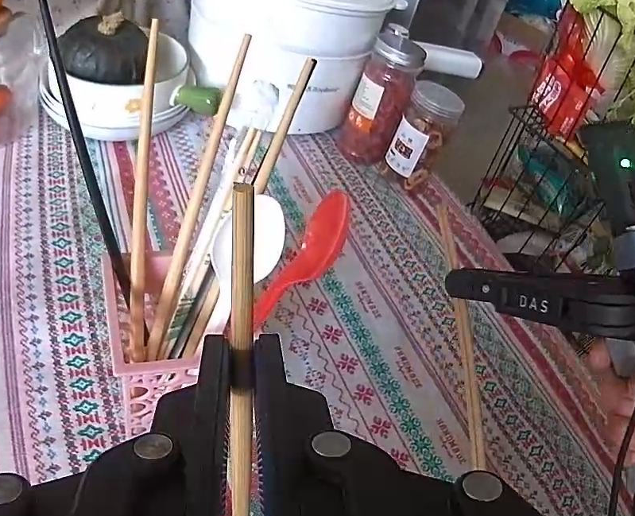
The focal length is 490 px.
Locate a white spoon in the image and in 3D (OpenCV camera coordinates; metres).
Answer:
(268,232), at (-0.024, -0.013, 0.241)

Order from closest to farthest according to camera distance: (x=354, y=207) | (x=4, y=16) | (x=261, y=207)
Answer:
(x=261, y=207) → (x=4, y=16) → (x=354, y=207)

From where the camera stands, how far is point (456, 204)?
57.4cm

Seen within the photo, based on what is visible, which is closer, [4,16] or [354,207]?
[4,16]

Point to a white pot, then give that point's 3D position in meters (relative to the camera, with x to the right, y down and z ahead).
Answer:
[282,39], at (-0.030, -0.218, 0.453)

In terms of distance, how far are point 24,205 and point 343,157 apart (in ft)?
1.177

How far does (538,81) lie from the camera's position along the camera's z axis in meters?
0.583

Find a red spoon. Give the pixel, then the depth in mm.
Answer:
(311, 252), 219 mm

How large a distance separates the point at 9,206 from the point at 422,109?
413 millimetres

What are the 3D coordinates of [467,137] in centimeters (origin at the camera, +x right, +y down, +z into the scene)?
(51.7, -39.6, 156.2)

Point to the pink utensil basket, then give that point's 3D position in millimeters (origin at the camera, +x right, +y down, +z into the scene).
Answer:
[156, 378], at (-77, 60, 225)

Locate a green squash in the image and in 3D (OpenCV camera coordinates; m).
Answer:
(106,61), at (-0.197, -0.188, 0.407)

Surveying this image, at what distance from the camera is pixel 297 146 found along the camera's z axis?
0.556 metres

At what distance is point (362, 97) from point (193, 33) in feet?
0.678

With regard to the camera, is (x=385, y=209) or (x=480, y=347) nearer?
(x=480, y=347)

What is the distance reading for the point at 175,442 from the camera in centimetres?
7.9

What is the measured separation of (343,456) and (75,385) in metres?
0.274

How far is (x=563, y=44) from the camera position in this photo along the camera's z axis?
0.530 m

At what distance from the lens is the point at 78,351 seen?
0.308 metres

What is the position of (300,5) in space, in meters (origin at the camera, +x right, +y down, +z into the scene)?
(-0.011, -0.242, 0.426)

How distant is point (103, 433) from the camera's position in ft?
0.902

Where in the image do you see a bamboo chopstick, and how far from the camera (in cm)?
[241,292], 13.5 cm

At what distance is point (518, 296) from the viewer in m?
0.230
